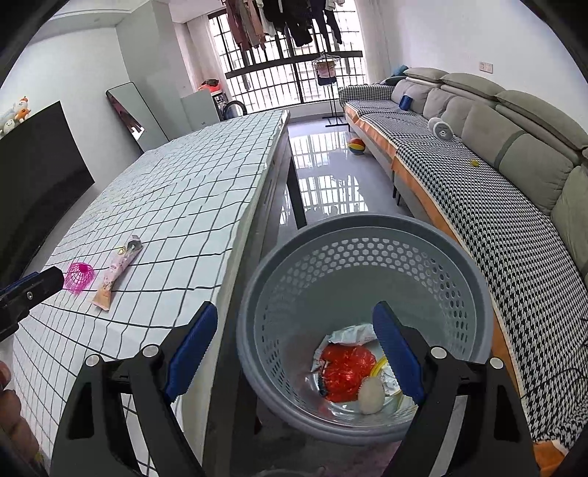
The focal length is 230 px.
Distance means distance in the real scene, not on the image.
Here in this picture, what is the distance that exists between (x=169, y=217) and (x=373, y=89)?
2.75 metres

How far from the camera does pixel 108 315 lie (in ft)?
0.68

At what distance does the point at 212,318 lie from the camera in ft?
0.34

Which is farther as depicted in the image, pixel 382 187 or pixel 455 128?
pixel 382 187

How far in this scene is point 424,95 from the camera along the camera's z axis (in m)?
1.47

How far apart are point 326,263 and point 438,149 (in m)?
1.10

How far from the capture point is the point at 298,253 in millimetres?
292

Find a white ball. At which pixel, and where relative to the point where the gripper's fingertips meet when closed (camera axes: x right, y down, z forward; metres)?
(371, 391), offset (0.115, 0.178, 0.150)

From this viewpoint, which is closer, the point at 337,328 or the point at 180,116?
the point at 337,328

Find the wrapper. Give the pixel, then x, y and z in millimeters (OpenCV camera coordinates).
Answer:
(117, 270), at (-244, 28, 238)

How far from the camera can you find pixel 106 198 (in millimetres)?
587

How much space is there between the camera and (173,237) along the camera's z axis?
29.1 cm

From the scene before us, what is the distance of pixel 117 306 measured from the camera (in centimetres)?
21.6

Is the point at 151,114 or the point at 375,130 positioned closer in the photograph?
the point at 375,130

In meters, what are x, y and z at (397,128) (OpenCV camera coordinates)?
(0.682, -0.812, 1.234)

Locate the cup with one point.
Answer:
[78, 277]

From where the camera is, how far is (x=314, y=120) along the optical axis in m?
3.31

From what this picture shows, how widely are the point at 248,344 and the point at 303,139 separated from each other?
2872mm

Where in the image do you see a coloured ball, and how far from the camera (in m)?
[357,146], 1.999 m

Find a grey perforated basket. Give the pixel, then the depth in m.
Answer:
(364, 264), 0.329 m

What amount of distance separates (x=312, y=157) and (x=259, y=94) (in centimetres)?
220.3

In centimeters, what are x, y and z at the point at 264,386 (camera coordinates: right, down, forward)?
(-2.5, 11.2, 15.9)
